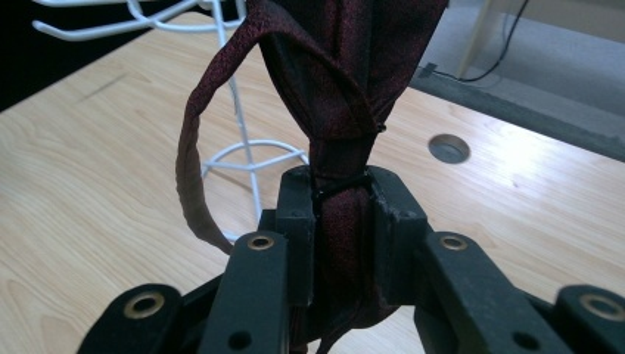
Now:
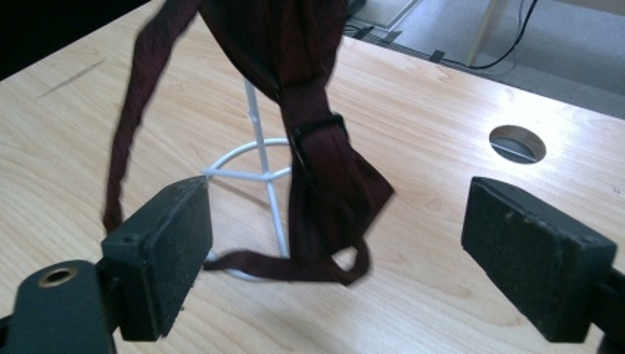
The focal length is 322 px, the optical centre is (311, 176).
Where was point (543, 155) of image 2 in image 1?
[467, 157]
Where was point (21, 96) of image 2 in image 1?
[62, 102]
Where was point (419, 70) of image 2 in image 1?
hidden
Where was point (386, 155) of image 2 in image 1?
hidden
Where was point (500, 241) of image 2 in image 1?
on the gripper
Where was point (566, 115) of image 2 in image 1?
[492, 127]
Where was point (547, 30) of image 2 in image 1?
[535, 46]
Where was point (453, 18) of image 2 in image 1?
[447, 32]
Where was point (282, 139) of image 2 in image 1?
[268, 141]
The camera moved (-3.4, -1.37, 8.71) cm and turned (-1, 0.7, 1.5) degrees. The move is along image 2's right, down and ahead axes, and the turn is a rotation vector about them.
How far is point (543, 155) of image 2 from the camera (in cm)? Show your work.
Same point in image 1: (467, 157)
Lens distortion: small
Without the rotation = (467, 157) rotated by (1, -0.7, -1.5) degrees = (462, 147)
Disparity in x = 462 - 543 = -81 px
Pixels from centre = 462 - 311 = 151 px
Depth = (focal length * move right - pixels from centre * move ahead) / disparity = (322 * (-3.4) - 151 * 8.71) / (-81) = (-1094.8 - 1315.21) / (-81) = -2410.01 / (-81) = 29.8 cm
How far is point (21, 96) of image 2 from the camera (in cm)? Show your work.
Same point in image 1: (62, 102)
Lens distortion: small
Without the rotation = (62, 102) rotated by (1, -0.7, -1.5) degrees = (53, 102)
Disparity in x = 53 - 21 = 32 px
Pixels from centre = 53 - 311 = -258 px
Depth = (focal length * move right - pixels from centre * move ahead) / disparity = (322 * (-3.4) - (-258) * 8.71) / 32 = (-1094.8 - (-2247.18)) / 32 = 1152.38 / 32 = 36.0 cm
